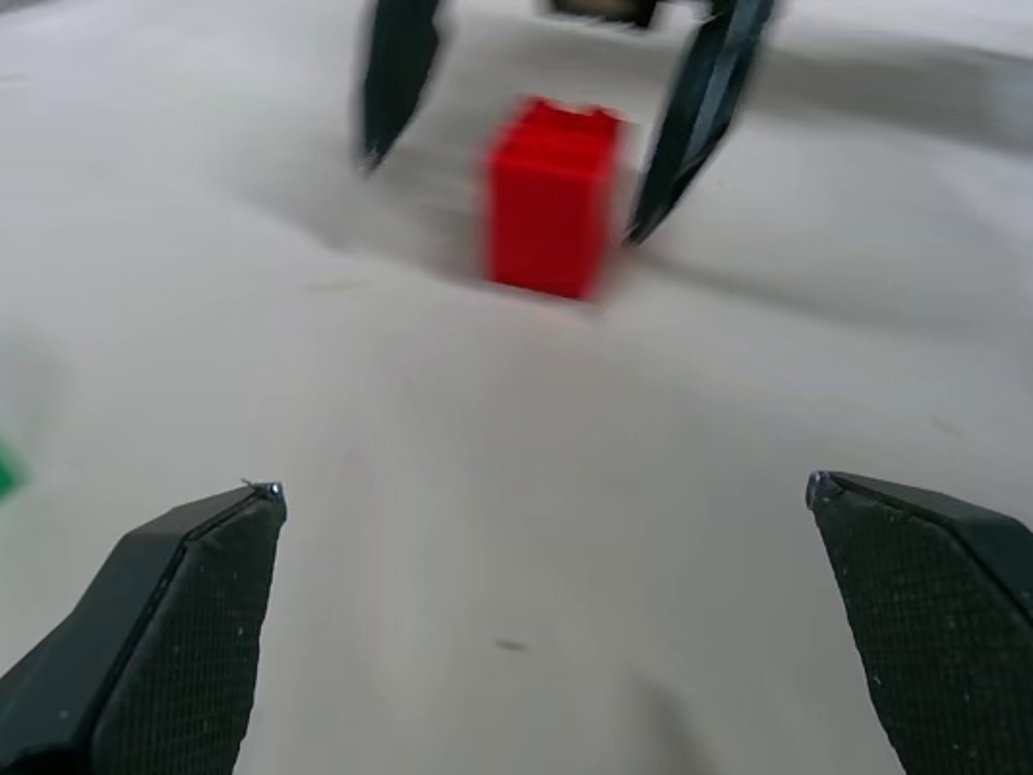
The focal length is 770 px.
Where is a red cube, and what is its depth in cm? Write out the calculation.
Pixel: (552, 159)
Edge pixels: (541, 290), (556, 105)
Apparent size = √((556 − 541)² + (290 − 105)²) = 186 px
Actual size ≈ 4.9 cm
Depth = focal length × actual size / apparent size = 770 × 4.9 / 186 = 20.3 cm
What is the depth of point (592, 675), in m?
0.14
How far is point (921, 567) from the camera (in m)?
0.08
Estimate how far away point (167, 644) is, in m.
0.07
